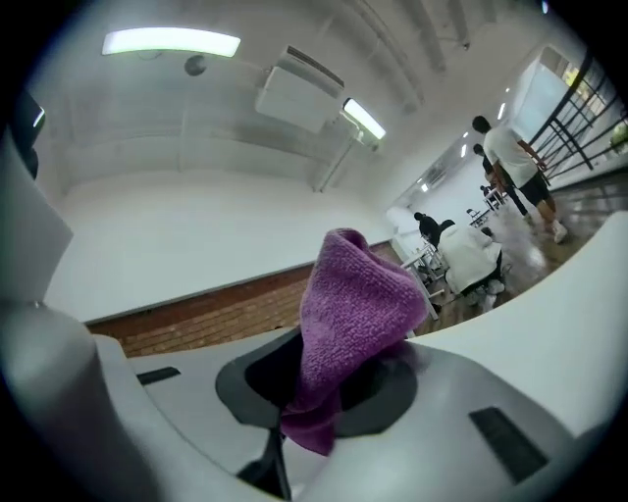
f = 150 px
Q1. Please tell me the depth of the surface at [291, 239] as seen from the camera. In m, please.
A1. about 1.68m

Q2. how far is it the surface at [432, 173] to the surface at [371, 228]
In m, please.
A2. about 5.27m

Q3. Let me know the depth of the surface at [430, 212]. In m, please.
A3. about 5.46m

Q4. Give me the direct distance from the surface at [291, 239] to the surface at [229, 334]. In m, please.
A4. about 1.13m

